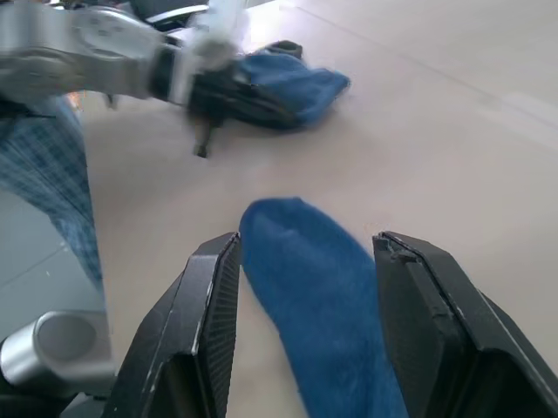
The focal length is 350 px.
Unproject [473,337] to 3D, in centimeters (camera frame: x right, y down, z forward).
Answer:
(3.4, 2.2, 5.9)

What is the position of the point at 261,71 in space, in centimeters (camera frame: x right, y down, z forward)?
(-1.4, -14.9, 37.1)

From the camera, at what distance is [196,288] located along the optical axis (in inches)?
2.75

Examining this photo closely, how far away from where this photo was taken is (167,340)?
0.061 meters

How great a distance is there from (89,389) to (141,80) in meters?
0.322

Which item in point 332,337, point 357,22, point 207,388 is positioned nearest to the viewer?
point 207,388

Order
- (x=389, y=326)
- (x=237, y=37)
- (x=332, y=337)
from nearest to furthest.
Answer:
(x=389, y=326) < (x=332, y=337) < (x=237, y=37)

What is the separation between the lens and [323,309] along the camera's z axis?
198 mm

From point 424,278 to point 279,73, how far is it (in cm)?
33.6

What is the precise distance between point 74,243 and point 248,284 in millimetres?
692

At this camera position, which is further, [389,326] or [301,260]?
[301,260]

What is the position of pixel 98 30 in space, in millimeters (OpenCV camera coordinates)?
(-152, -154, 294)

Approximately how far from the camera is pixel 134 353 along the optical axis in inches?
2.38

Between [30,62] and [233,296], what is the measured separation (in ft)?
0.996

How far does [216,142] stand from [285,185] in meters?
0.101

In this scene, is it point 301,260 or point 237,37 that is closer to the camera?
point 301,260

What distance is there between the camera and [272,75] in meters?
0.365

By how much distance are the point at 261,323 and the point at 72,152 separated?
0.550 m

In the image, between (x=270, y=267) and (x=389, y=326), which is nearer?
(x=389, y=326)

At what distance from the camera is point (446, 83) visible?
0.348 metres

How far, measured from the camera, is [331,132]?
323 millimetres

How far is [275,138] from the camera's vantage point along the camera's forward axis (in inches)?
13.09

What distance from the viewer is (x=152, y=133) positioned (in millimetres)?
378
